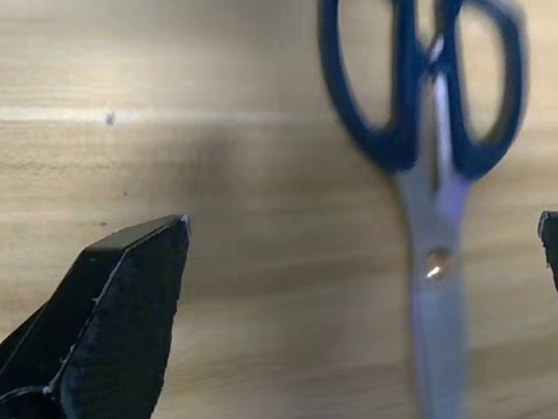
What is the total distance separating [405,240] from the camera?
0.588ft

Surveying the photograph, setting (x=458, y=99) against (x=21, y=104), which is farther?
(x=458, y=99)

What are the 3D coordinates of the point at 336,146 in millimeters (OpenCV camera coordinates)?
(21, -23, 183)

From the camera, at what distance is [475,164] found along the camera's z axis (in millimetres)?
194

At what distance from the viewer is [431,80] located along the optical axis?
0.201 meters

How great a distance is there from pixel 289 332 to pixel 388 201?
58 mm

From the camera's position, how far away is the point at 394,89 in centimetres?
19.6

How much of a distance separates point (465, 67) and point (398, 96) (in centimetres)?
3.7

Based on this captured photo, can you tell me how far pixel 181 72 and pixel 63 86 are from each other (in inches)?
1.47

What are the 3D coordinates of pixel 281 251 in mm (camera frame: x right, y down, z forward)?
(1, 14, 168)

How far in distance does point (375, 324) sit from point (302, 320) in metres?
0.025

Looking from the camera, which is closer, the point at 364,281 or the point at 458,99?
the point at 364,281

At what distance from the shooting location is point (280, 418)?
0.511ft

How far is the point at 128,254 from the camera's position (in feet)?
0.258

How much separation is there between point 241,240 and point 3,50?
0.310 ft

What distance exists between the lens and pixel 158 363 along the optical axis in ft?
0.289

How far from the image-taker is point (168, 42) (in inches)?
6.95

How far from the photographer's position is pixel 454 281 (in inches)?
7.08

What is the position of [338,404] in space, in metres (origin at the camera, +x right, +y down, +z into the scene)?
(0.019, 0.061, 0.161)

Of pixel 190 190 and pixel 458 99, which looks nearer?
pixel 190 190

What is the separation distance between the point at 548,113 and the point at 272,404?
16.5cm
